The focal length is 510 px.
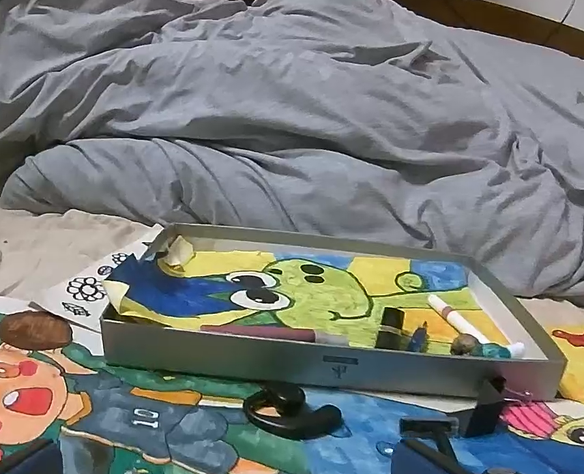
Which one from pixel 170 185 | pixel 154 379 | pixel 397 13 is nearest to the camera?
pixel 154 379

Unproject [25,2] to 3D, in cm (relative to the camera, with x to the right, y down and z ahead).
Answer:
(-44.8, -43.9, 75.6)

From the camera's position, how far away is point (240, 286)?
51.4 centimetres

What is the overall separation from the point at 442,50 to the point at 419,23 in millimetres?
71

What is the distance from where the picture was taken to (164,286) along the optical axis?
47.7cm

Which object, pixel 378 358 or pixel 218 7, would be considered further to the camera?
pixel 218 7

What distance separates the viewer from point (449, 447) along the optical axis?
0.29 meters

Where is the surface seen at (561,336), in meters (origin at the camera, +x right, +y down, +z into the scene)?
(0.286, 0.092, 0.479)

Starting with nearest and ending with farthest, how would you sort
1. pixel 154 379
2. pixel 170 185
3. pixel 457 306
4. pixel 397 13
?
pixel 154 379
pixel 457 306
pixel 170 185
pixel 397 13

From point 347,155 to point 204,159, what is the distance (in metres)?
0.19

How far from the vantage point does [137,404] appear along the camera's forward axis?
1.011 feet

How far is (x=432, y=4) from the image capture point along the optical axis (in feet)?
4.33

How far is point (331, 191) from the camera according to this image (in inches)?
24.29

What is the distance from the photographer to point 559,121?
735 mm

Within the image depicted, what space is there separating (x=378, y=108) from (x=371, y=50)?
0.490 feet

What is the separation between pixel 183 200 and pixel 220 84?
0.17 meters

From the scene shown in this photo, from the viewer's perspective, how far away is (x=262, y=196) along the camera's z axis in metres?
0.64

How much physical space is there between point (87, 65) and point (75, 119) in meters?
0.09

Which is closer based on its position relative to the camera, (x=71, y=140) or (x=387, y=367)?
(x=387, y=367)

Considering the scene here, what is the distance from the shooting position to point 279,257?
1.923ft

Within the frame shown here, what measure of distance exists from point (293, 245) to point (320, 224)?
0.155ft

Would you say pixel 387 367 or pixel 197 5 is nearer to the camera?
pixel 387 367

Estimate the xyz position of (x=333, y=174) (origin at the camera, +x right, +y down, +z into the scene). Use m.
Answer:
(0.052, -0.077, 0.626)
